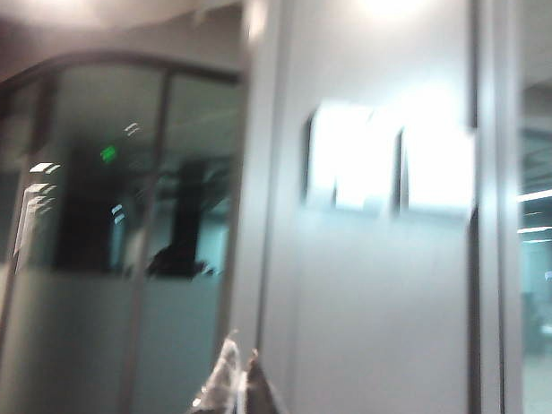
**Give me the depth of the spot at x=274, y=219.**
370 millimeters

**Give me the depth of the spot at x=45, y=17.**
2023 millimeters

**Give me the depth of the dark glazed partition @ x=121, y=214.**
2694 millimeters

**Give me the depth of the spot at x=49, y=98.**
2571 millimeters

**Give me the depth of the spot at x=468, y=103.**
456 millimeters

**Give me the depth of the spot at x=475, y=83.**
462 millimeters

